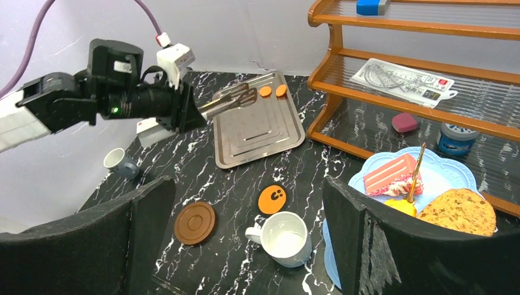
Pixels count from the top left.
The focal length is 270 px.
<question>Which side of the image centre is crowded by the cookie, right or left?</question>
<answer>right</answer>
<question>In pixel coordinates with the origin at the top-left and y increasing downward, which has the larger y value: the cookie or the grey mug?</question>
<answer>the cookie</answer>
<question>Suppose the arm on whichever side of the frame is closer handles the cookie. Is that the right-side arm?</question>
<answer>yes</answer>
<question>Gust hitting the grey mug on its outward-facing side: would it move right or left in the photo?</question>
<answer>right</answer>
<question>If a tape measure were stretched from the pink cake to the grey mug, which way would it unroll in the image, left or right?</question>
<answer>left</answer>
